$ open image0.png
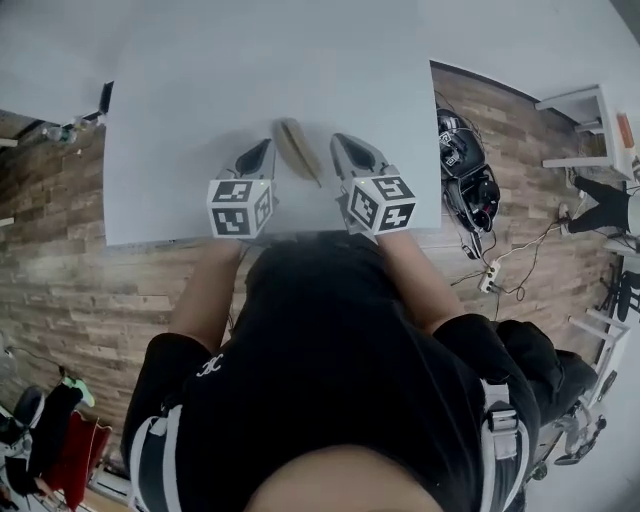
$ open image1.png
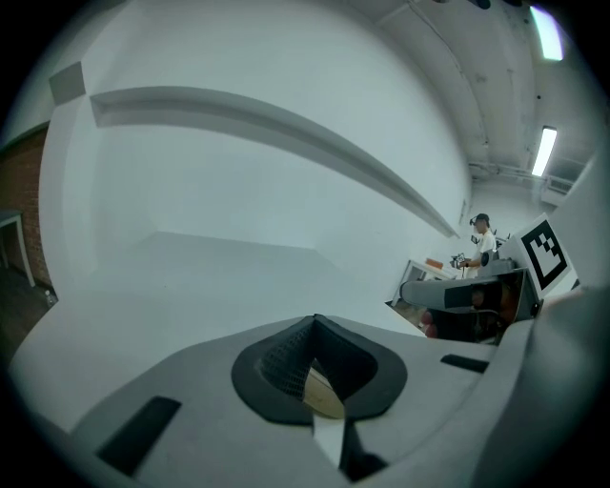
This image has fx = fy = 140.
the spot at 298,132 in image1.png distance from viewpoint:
772 millimeters.
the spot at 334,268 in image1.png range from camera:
796 millimeters.
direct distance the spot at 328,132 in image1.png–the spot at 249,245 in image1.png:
824 millimeters.
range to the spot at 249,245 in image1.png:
823 millimeters.
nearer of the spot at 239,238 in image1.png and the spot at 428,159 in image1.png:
The spot at 239,238 in image1.png.
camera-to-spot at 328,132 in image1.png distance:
719 millimeters.
